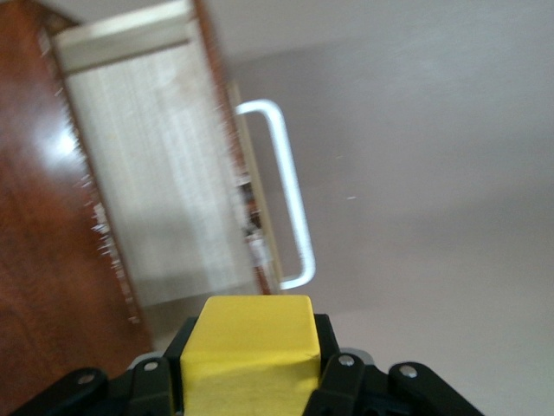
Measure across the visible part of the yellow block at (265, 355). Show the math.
Physical size ≈ 5.1 cm
Edge pixels: (182, 355), (319, 355)
Size in the image = 319 - 182 = 137 px
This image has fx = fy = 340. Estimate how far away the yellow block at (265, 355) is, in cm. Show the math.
Depth = focal length × physical size / size in the image = 340 × 5.1 / 137 = 12.7 cm
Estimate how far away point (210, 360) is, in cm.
12.6
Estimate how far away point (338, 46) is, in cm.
40.1
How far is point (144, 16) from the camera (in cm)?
24.2
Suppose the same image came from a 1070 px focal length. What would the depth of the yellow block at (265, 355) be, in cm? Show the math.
Depth = focal length × physical size / size in the image = 1070 × 5.1 / 137 = 39.8 cm
